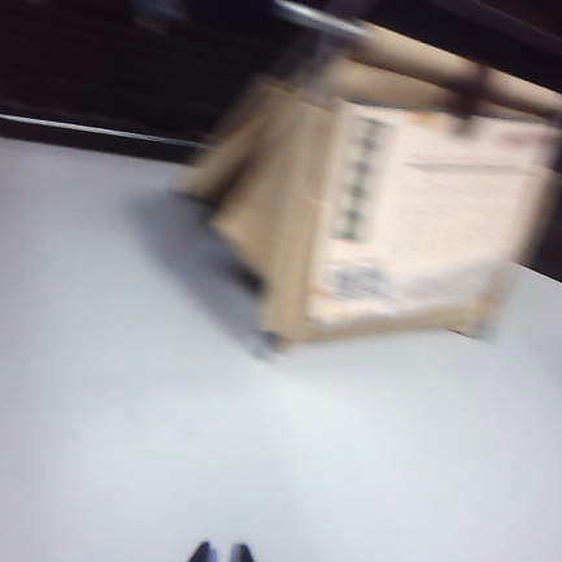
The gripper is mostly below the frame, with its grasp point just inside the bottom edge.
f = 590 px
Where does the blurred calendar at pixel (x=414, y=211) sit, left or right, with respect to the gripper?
Right.
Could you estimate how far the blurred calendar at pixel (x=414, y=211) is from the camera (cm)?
About 32.9 centimetres.
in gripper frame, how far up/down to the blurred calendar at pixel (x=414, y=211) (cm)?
Down: 3.0 centimetres.
